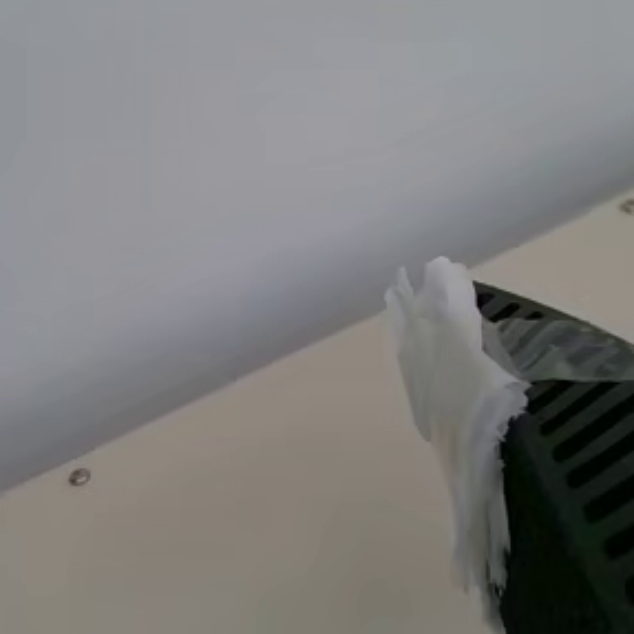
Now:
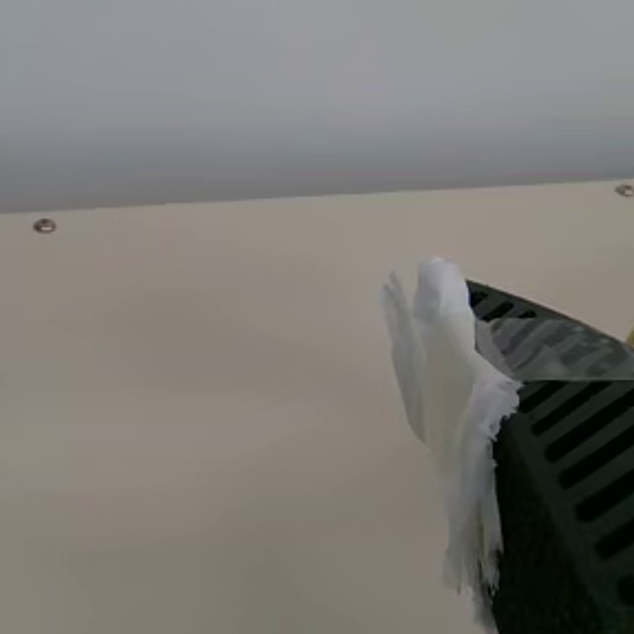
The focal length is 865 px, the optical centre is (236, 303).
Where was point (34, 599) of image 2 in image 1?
out of view
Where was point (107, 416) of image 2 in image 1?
out of view
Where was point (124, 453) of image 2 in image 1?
out of view
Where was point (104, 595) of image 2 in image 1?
out of view
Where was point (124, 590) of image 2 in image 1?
out of view
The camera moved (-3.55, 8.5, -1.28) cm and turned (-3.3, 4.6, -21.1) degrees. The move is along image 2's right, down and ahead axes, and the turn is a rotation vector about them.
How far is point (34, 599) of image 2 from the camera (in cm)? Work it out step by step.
In image 1: out of view, so can't triangulate
Estimated depth ≈ 35.0 cm
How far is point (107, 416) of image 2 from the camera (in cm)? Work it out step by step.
In image 1: out of view, so can't triangulate
Estimated depth ≈ 43.1 cm
